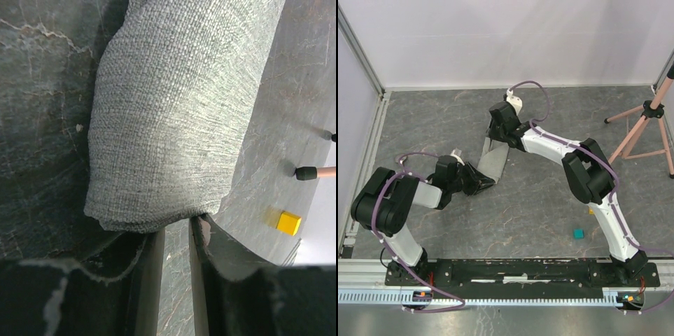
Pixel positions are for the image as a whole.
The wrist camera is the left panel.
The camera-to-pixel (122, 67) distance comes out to 0.09 m.
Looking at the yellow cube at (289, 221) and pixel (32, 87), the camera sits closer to pixel (32, 87).
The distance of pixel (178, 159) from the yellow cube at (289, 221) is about 0.38 m.
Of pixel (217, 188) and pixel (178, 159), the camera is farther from pixel (217, 188).
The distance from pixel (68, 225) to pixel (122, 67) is 0.06 m.
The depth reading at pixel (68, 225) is 0.11 m.
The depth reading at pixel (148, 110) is 0.09 m.
